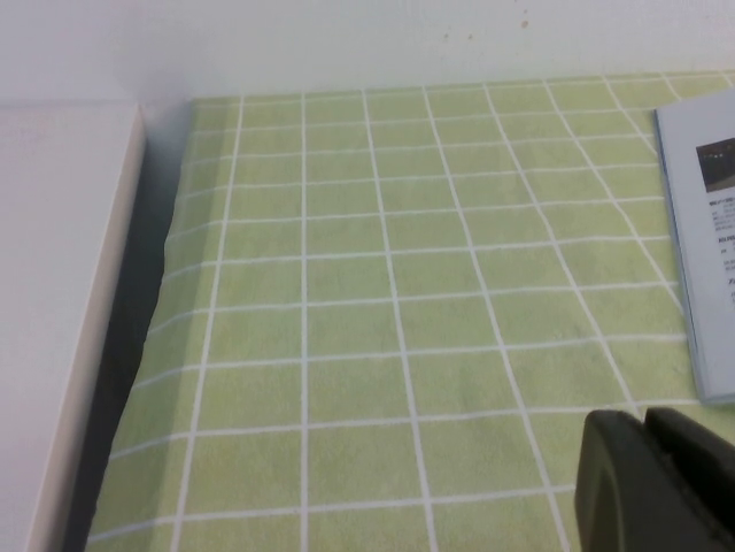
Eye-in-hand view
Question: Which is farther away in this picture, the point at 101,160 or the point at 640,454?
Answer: The point at 101,160.

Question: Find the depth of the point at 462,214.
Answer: 444 mm.

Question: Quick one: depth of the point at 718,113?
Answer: 497 mm.

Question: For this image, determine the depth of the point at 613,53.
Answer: 588 mm.

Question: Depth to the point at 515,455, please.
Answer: 303 mm.

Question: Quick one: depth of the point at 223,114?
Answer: 558 mm.

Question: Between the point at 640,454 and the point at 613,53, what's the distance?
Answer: 568 mm.

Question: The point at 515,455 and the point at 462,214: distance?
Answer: 185 mm.

